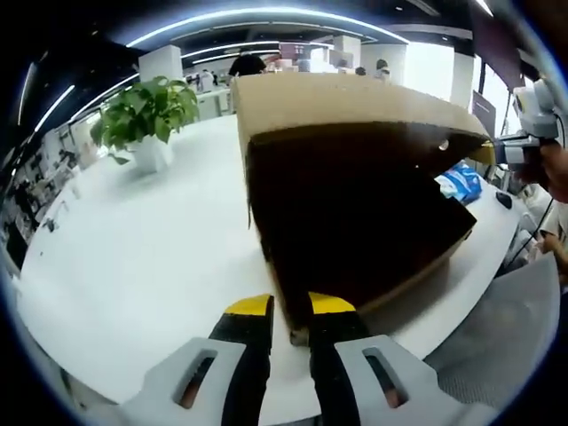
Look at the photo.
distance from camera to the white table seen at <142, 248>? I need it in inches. 10.2 inches.
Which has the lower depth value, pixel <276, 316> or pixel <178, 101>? Pixel <276, 316>.
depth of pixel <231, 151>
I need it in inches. About 21.2 inches from the camera.
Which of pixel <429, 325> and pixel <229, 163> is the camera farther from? The more distant is pixel <229, 163>.
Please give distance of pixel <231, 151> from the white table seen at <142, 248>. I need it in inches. Straight line: 15.2 inches.
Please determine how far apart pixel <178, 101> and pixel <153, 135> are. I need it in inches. 5.1 inches
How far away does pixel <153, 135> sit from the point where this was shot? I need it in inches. Roughly 15.3 inches.
